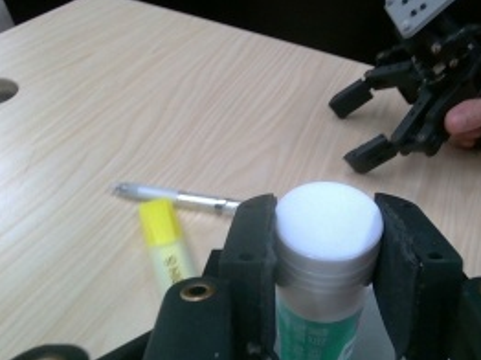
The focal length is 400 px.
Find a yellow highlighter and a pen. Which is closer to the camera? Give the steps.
Yellow highlighter: pixel (173, 265), depth ≈ 25.6 cm
Pen: pixel (136, 191), depth ≈ 30.5 cm
Depths: 25.6 < 30.5
Closer to the camera: yellow highlighter
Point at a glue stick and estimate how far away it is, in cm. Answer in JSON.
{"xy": [327, 215], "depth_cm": 9.4}
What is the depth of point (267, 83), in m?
0.44
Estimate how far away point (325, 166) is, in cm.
35.4
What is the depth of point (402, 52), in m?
0.36
